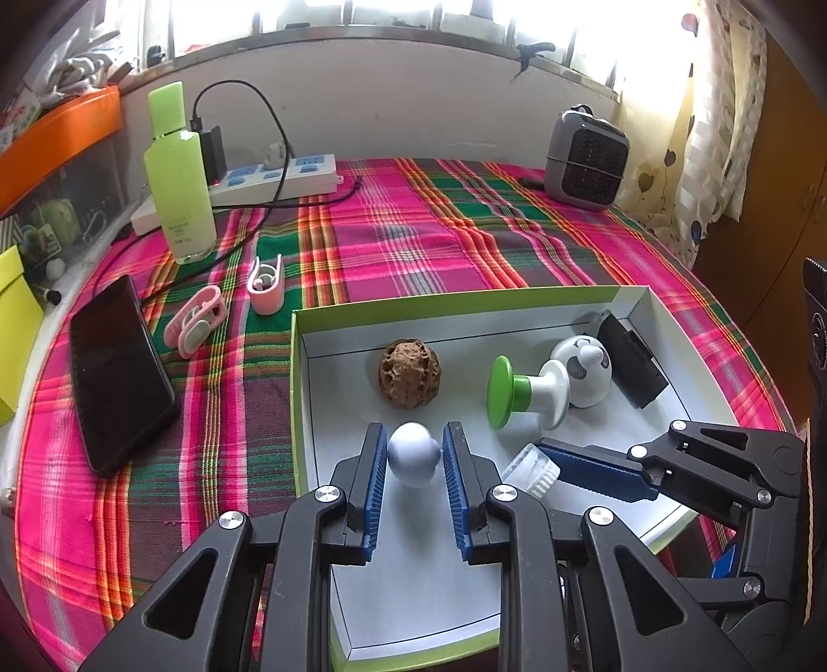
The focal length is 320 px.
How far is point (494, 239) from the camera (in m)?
0.253
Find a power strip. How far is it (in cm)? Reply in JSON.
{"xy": [311, 176], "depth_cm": 27.9}
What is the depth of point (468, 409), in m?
0.152
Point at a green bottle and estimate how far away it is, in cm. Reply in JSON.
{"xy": [173, 162], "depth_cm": 15.0}
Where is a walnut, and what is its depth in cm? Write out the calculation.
Location: (409, 365)
Opposite edges: (409, 339), (409, 408)
Span in pixels = 408 - 339 = 69 px
Actual span ~ 3.0 cm
Depth = focal length * actual span / span in pixels = 320 * 3.0 / 69 = 13.9 cm
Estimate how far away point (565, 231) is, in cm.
29.9
